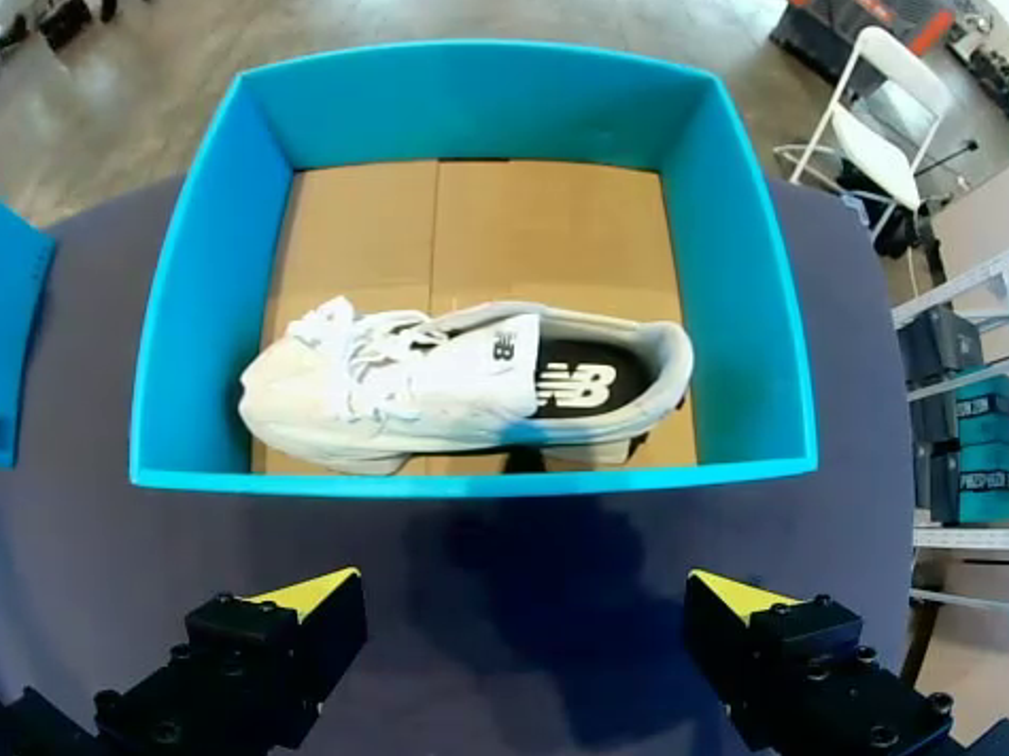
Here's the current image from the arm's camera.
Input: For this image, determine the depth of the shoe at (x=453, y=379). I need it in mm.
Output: 220 mm
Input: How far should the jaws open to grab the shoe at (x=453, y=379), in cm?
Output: 7.8 cm
